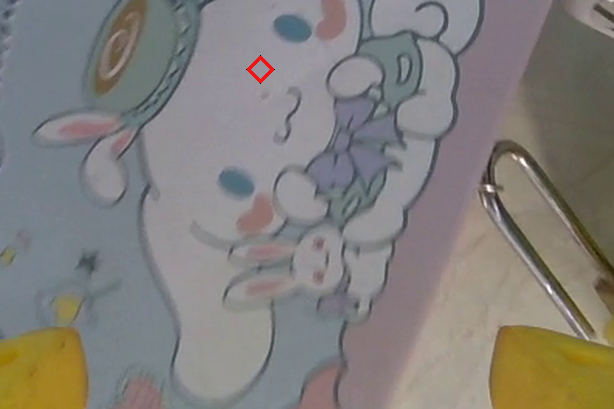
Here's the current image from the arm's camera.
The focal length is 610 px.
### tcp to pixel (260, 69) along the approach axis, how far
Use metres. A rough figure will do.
0.05

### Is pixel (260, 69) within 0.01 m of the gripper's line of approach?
no

